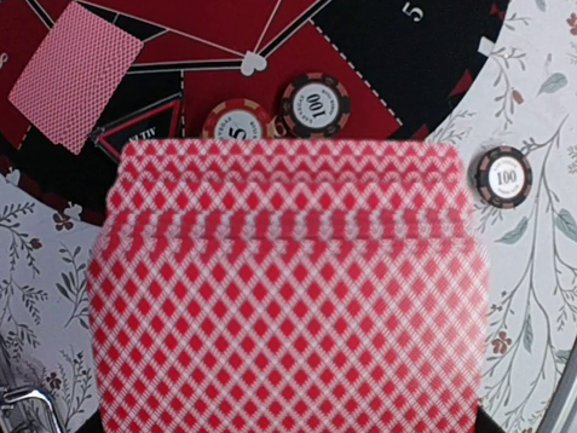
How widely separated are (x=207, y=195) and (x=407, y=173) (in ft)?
0.111

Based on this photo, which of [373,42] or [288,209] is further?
[373,42]

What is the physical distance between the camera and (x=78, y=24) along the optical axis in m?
0.242

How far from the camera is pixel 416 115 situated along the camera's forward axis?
240 mm

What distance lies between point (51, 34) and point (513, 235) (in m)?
0.351

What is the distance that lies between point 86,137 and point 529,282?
12.34 inches

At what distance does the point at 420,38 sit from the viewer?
0.235 m

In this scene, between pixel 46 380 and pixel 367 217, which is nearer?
pixel 367 217

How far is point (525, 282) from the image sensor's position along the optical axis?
24.7 centimetres

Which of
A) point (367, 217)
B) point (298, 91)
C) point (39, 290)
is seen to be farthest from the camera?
point (39, 290)

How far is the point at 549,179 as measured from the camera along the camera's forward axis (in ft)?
0.790

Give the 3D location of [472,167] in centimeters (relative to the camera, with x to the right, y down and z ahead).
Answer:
(11.7, -3.0, 24.3)

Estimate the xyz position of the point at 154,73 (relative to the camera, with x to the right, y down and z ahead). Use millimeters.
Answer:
(-86, -91, 243)

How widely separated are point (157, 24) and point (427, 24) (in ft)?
0.579

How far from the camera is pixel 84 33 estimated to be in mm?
243

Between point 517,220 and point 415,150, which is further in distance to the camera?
point 517,220

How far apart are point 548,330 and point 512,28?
21.4cm

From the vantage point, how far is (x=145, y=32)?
241 mm

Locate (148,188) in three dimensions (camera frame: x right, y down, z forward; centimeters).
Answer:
(-2.4, -0.5, 6.7)

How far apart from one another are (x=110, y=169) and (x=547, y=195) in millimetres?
291

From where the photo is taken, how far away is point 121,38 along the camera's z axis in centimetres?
24.2

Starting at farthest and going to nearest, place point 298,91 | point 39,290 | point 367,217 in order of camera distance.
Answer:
point 39,290 > point 298,91 > point 367,217

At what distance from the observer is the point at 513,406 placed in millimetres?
255
